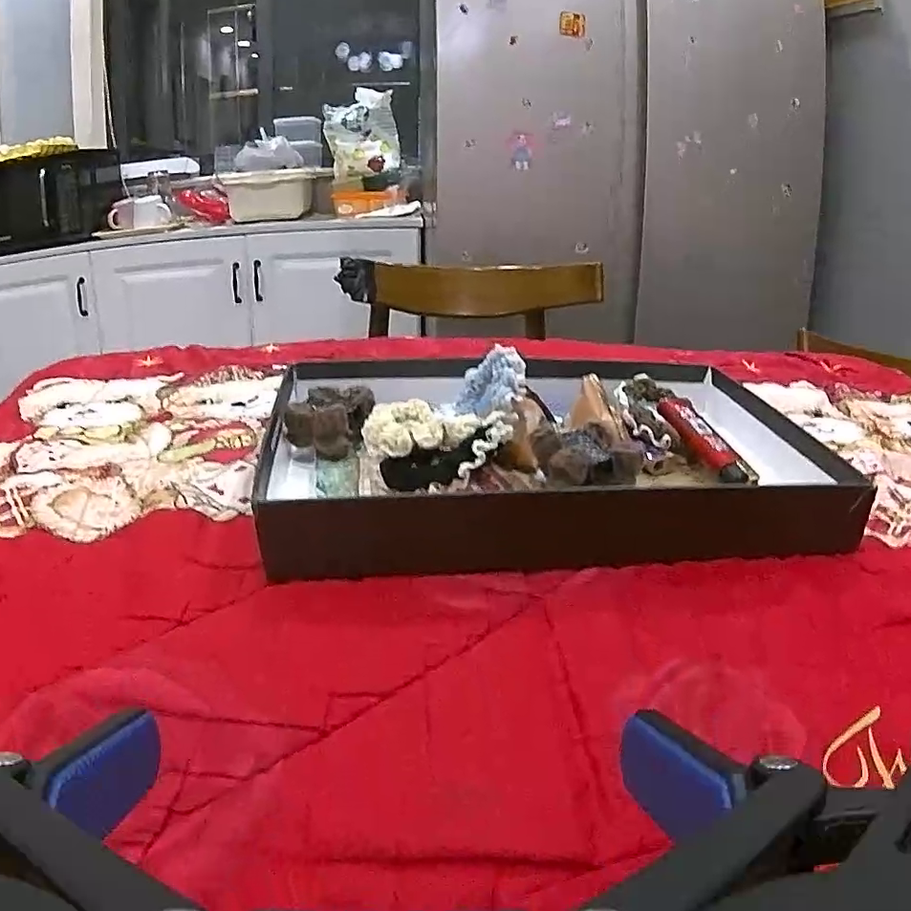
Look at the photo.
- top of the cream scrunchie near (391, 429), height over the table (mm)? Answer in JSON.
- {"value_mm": 41}
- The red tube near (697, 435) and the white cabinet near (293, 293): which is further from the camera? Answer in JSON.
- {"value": "white cabinet"}
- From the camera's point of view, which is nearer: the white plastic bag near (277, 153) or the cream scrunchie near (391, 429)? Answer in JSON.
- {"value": "cream scrunchie"}
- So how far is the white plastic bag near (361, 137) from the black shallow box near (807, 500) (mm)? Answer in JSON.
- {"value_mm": 1878}
